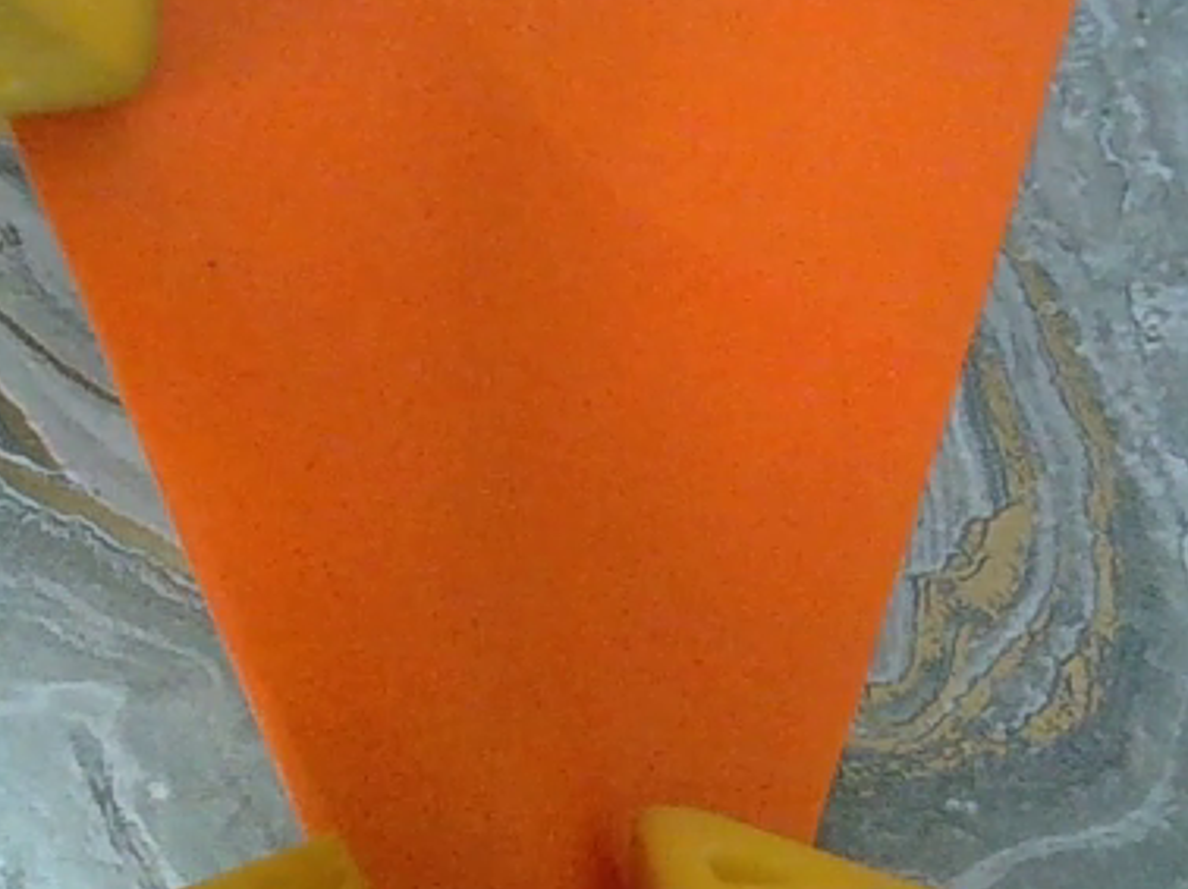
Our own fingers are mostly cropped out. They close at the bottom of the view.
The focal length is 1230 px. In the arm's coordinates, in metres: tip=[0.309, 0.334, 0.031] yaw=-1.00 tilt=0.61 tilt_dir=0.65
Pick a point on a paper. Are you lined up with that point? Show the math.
Paper: at (576, 281)
Where the gripper would land if lowered vertically: (534, 870)
Error right in the picture ≈ 0.004 m
Error up in the picture ≈ 0.045 m
Picture right, in the arm's axes = (cos(yaw), sin(yaw)) = (cos(-1.00), sin(-1.00)) = (0.540, -0.841)
Picture up, in the arm's axes = (-sin(yaw), cos(yaw)) = (0.841, 0.540)
Move = error right × picture right + error up × picture up = 0.004 × (0.540, -0.841) + 0.045 × (0.841, 0.540) = (0.040, 0.021) m
Target = tip + move = (0.309, 0.334) + (0.040, 0.021) = (0.349, 0.355) m
Distance to move = √(0.040² + 0.021²) = 0.045 m
Lined up (within 0.02 m)? 0.045 ≥ 0.02, so no
